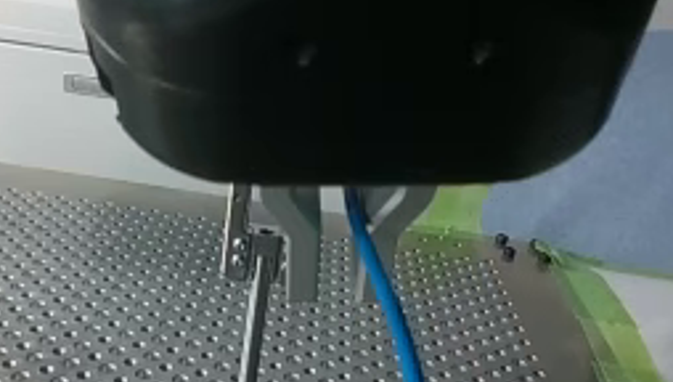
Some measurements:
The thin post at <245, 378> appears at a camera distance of 12.9 in.
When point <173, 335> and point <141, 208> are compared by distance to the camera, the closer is point <173, 335>.
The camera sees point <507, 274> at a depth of 25.5 in.
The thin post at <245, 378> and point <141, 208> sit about 14.2 in from each other.
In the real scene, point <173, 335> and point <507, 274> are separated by 11.6 in, point to point.
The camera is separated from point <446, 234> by 28.3 in.
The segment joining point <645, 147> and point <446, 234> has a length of 15.2 in.
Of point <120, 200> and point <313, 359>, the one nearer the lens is point <313, 359>.
